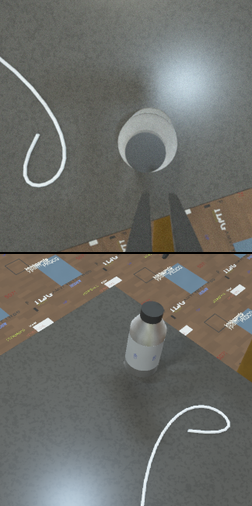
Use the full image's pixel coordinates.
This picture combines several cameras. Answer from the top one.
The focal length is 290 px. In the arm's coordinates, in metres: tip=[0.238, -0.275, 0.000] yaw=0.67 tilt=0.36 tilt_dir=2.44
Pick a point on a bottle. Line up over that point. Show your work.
Bottle: at (148, 140)
Spot straight below the gripper: (159, 157)
Error right in the image ≈ -0.008 m
Error up in the image ≈ 0.012 m
Image right, in the arm's axes = (cos(yaw), sin(yaw)) = (cos(0.67), sin(0.67)) = (0.784, 0.621)
Image up, in the arm's axes = (-sin(yaw), cos(yaw)) = (-0.621, 0.784)
Move = error right × image right + error up × image up = -0.008 × (0.784, 0.621) + 0.012 × (-0.621, 0.784) = (-0.014, 0.004) m
New position = tip + move = (0.238, -0.275) + (-0.014, 0.004) = (0.224, -0.271) m
Length of the move = √((-0.014)² + 0.004²) = 0.015 m
Lined up before moving (within 0.02 m)? 0.015 < 0.02, so yes
